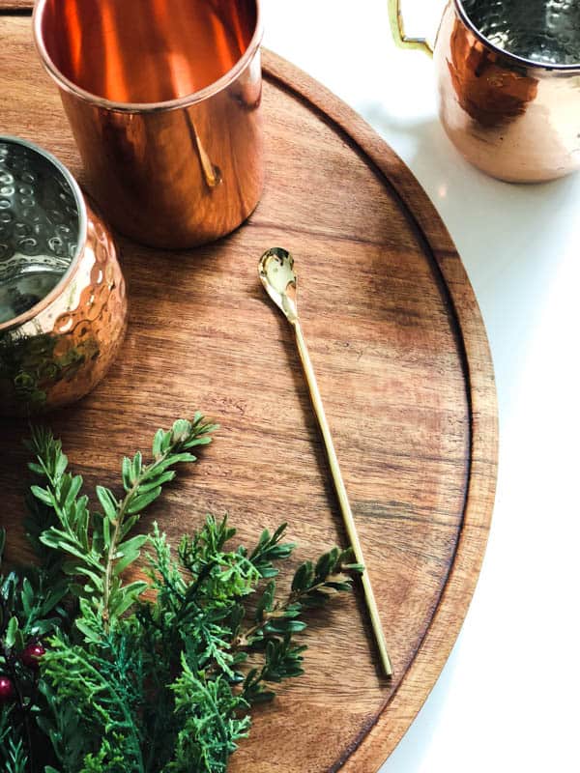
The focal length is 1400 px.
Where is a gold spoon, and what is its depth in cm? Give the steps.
Location: (287, 302)
Edge pixels: (273, 247), (391, 673)
Size in pixels = √((391 − 273)² + (673 − 247)²) = 442 px
Actual size ≈ 17.8 cm
Depth = focal length × actual size ÷ size in pixels = 1400 × 17.8 ÷ 442 = 56.4 cm
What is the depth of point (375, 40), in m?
0.67
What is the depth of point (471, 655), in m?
0.57
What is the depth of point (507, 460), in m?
0.59
